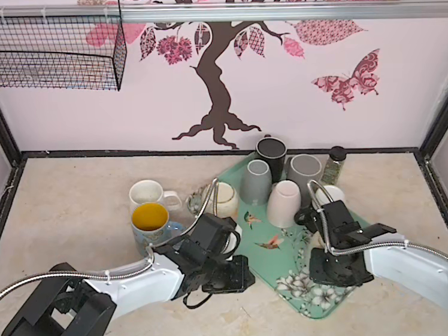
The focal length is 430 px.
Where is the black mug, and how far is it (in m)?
(271, 148), 1.111 m
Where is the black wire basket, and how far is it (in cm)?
(8, 33), 95.0 cm
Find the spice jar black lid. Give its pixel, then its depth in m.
(331, 173), 1.126 m
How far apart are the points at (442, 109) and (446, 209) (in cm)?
26.9
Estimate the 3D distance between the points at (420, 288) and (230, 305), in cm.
45.0
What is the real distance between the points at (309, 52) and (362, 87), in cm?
19.5
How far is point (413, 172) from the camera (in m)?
1.203
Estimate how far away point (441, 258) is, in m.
0.570
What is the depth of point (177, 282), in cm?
65.4
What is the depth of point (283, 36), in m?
1.026
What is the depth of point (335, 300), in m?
0.947
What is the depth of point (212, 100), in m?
1.164
